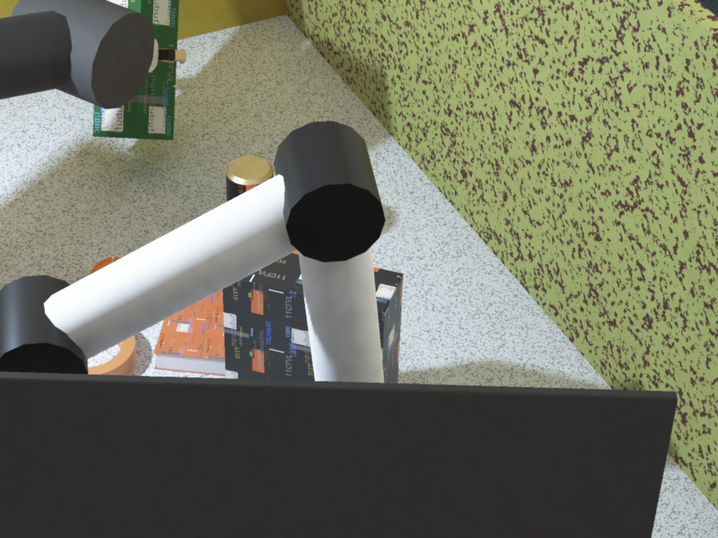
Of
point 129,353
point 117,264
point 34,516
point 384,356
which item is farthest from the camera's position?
point 129,353

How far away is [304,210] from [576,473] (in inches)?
11.41

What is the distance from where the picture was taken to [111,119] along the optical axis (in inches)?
82.60

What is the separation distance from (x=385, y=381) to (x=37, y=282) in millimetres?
423

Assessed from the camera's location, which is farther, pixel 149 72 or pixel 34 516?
pixel 149 72

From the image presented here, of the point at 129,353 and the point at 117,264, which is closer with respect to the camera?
the point at 117,264

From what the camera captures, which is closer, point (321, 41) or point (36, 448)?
point (36, 448)

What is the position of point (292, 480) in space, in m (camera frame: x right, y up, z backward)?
(-0.047, -0.149, -1.230)

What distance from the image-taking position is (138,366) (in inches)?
74.09

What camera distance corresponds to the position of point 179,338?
1.884 m

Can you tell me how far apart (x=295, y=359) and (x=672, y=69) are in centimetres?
45.6

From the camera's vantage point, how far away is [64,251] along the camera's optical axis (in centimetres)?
203.0

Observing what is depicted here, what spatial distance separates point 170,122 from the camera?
2.135 metres

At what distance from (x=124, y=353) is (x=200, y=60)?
2.014 feet

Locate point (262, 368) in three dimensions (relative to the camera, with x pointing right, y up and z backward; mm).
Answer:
(-95, -99, -1735)

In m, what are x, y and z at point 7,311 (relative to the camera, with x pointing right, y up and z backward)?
(-0.282, -0.034, -1.401)

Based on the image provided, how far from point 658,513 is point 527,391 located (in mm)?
611

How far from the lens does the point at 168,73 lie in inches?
83.66

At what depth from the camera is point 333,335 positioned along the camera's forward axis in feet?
4.700

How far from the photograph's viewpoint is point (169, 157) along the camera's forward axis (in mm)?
2178

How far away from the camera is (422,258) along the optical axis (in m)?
2.035

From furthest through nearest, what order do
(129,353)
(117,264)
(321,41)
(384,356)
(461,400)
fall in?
1. (321,41)
2. (129,353)
3. (384,356)
4. (117,264)
5. (461,400)

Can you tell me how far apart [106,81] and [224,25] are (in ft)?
1.863
